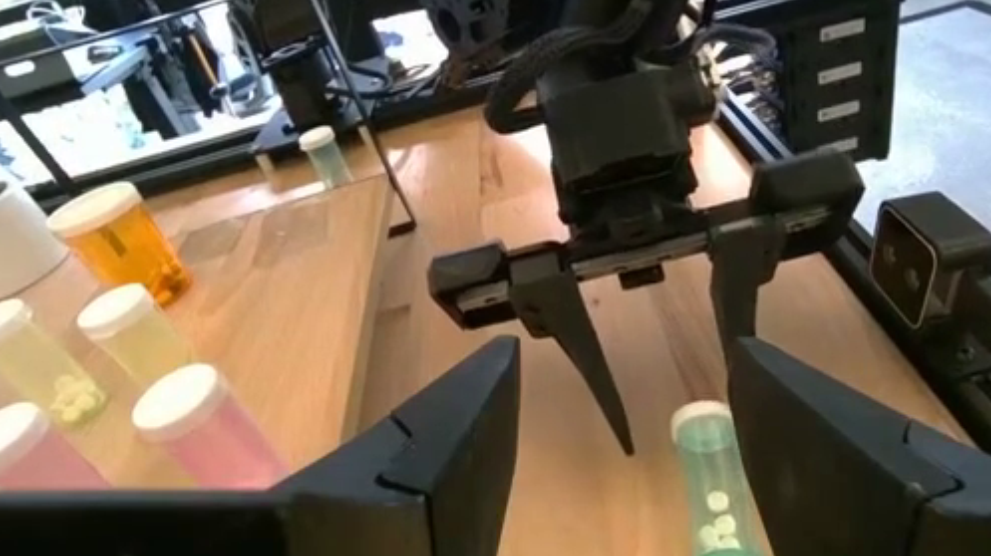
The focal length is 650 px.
**To bring the white cap at column 8, row 431 into the middle of the view after focusing on the pink bottle at column 190, row 417, should I tell the operator to pan right or left?
Options: right | left**
left

**Would taping a card over the left half of the image leave the white cap at column 8, row 431 mostly uncovered?
Options: no | yes**
no

**In standard image coordinates, is the x value of the pink bottle at column 190, row 417 less than half the image width?
Options: yes | no**
yes

